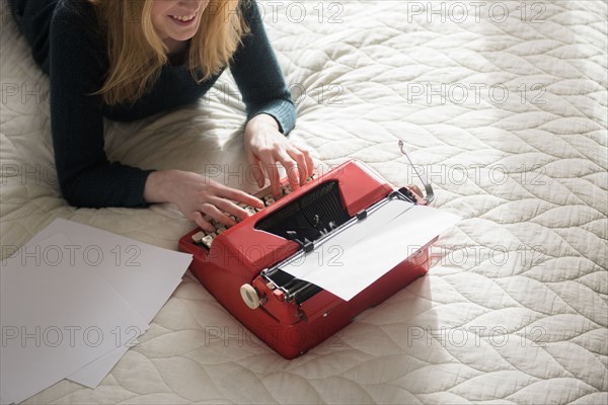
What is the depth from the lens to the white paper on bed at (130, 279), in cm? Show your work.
Edge pixels: (92, 226), (92, 388)
True size across the view ~ 26.8 cm
Size in the image = 388 - 226 = 162 px
Focal length ~ 760 px
Distance from the camera = focal length * true size / size in the image = 760 * 26.8 / 162 = 125.7 cm
